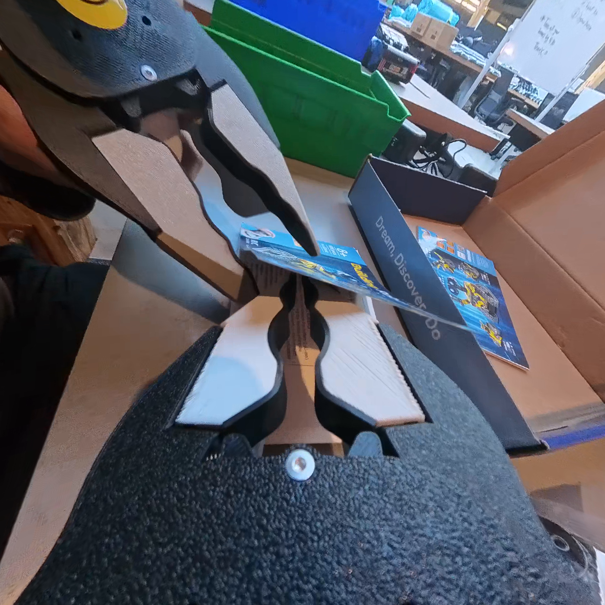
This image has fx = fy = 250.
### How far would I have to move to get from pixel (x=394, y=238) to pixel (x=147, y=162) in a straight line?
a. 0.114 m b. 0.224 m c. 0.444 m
b

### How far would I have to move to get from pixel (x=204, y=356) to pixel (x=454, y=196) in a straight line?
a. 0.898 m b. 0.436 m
b

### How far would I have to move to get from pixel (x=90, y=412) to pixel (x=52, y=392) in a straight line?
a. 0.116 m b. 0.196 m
a

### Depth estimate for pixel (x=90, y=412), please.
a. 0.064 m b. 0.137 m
b

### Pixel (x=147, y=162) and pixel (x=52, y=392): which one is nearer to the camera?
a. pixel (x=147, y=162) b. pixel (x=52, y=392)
a

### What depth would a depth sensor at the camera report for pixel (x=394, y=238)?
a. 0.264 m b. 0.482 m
a

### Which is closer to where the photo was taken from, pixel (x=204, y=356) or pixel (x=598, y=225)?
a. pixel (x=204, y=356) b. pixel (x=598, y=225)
a

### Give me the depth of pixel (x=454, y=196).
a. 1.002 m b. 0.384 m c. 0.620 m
b

